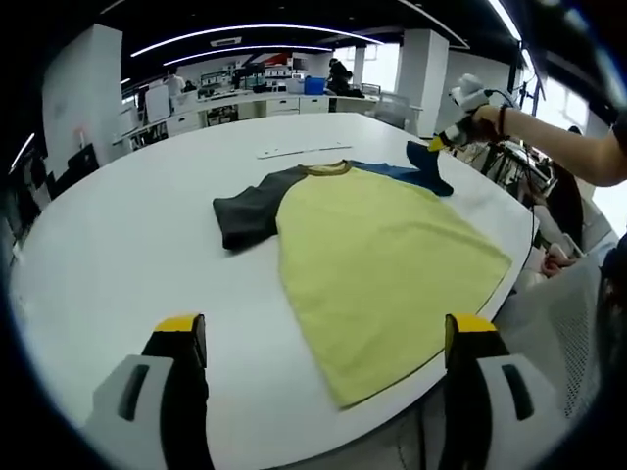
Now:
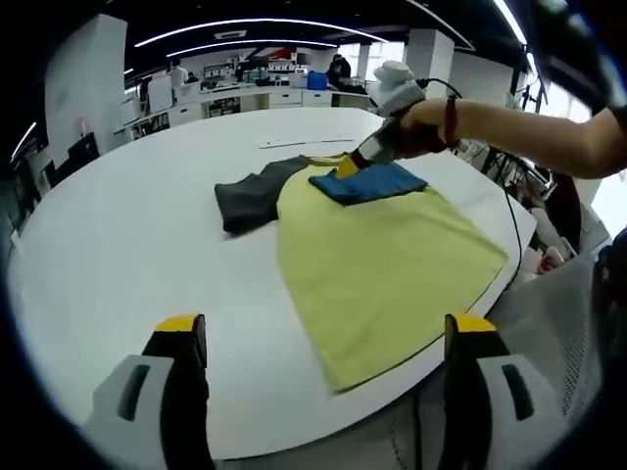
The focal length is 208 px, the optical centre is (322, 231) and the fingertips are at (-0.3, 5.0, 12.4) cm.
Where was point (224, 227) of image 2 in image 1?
[224, 244]
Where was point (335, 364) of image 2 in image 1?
[340, 380]
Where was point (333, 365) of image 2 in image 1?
[338, 381]
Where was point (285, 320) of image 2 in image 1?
[287, 336]
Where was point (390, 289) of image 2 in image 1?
[392, 302]
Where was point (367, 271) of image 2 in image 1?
[369, 285]
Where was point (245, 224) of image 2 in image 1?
[244, 240]
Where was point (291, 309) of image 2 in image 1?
[293, 326]
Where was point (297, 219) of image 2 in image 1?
[298, 233]
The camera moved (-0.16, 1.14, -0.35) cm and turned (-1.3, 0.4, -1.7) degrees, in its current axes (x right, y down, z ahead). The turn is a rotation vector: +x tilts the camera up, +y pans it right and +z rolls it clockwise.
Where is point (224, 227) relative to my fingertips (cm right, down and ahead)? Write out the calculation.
Same point in image 1: (224, 244)
Lens distortion: small
With the camera's turn undone = (224, 244) rotated by (1.3, -0.4, 1.7) degrees = (222, 236)
Shift in y = 236 - 227 = 9 px, too small to triangulate
Estimated depth ≈ 25.7 cm
Right of the camera ≈ -13.2 cm
Down from the camera ≈ -0.5 cm
Offset = (right, down, depth) - fingertips = (-13.2, -0.5, 25.7) - (-0.3, 5.0, 12.4) = (-12.9, -5.5, 13.3) cm
Would the fingertips close on that exact spot? no
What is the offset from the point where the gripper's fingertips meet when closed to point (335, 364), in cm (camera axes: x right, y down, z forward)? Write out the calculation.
Same point in image 1: (340, 380)
Lens distortion: too large to triangulate
Estimated depth ≈ 15.7 cm
Right of the camera ≈ 1.1 cm
Down from the camera ≈ 11.9 cm
Offset = (right, down, depth) - fingertips = (1.1, 11.9, 15.7) - (-0.3, 5.0, 12.4) = (1.4, 6.9, 3.3) cm
Would the fingertips close on that exact spot? no
